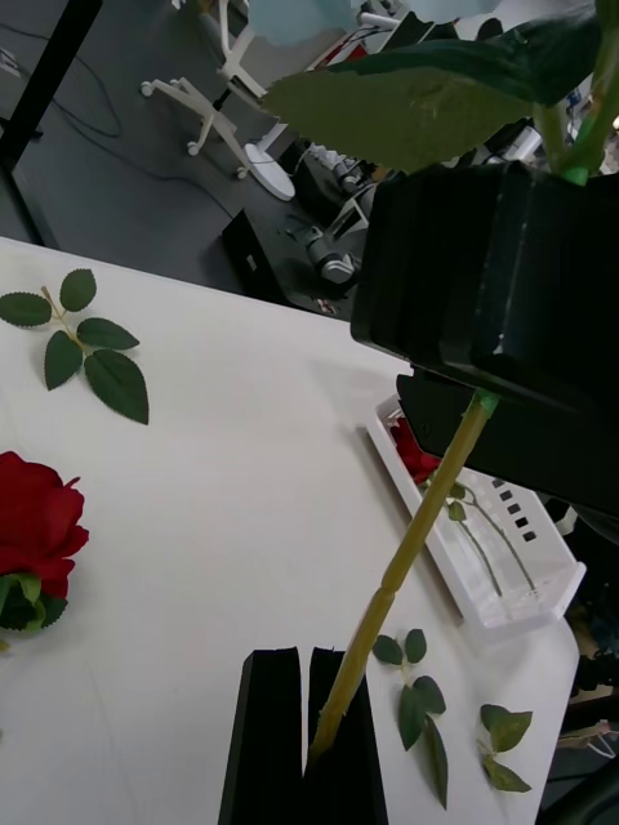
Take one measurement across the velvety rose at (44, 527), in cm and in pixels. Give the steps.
Actual span ≈ 7.2 cm
Endpoints: (44, 465), (44, 592)
Span in pixels = 592 - 465 = 127 px
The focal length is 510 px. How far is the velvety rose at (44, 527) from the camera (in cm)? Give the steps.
Distance from the camera = focal length · actual span / span in pixels = 510 · 7.2 / 127 = 28.9 cm
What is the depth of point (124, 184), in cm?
218.8
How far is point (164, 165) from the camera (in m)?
2.560
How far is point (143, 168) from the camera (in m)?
2.388
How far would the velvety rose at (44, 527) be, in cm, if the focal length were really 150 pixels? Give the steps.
Distance from the camera = focal length · actual span / span in pixels = 150 · 7.2 / 127 = 8.5 cm
